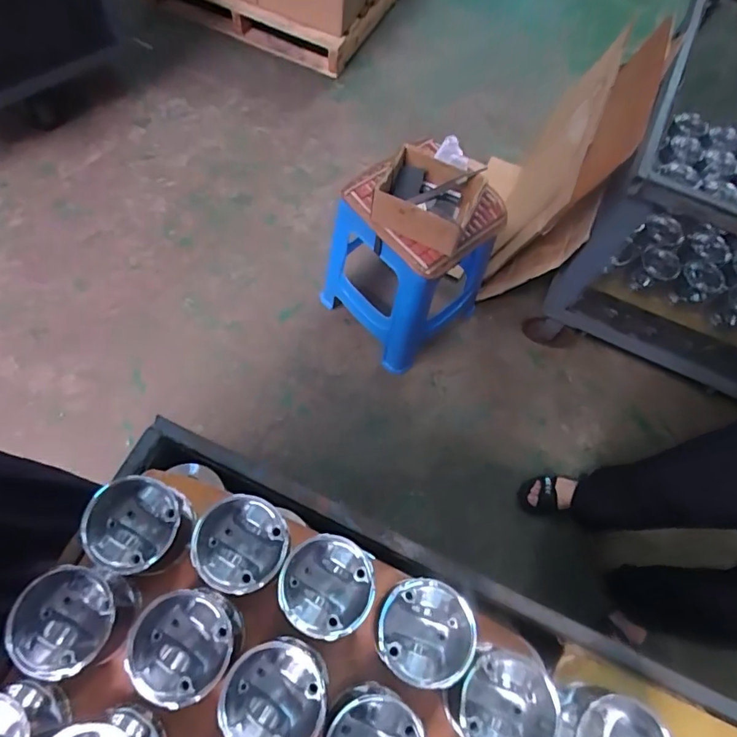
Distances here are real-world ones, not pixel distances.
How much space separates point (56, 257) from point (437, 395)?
3.920 ft

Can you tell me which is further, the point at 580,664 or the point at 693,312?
the point at 693,312

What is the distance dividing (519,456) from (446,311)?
1.413 ft

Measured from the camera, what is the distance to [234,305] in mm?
1483

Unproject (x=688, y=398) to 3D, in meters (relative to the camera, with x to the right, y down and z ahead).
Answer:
(0.863, 0.080, 1.294)

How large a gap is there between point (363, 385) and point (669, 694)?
3.121 feet

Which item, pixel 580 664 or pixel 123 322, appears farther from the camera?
pixel 123 322

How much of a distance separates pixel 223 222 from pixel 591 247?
1126 mm

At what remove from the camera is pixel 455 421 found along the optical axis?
4.372ft

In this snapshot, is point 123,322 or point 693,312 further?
point 123,322

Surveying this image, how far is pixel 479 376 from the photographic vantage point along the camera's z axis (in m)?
1.406

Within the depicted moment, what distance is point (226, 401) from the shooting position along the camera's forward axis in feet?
4.430

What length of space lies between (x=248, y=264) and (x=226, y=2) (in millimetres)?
1048

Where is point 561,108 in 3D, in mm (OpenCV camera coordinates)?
(606, -816, 1507)

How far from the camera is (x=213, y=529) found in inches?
20.63

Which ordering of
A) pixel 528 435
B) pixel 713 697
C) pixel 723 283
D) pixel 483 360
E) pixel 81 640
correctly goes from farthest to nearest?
1. pixel 483 360
2. pixel 528 435
3. pixel 723 283
4. pixel 713 697
5. pixel 81 640

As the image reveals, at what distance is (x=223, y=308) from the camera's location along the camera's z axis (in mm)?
1476

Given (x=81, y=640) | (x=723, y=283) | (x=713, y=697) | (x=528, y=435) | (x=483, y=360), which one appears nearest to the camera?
(x=81, y=640)

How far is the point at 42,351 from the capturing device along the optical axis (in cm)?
133.1

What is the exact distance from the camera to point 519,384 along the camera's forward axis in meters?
1.389

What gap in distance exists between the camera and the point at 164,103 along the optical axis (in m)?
1.671

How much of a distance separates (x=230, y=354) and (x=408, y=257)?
2.129 feet

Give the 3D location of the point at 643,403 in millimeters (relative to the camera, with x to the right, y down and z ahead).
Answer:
(784, 99, 1367)
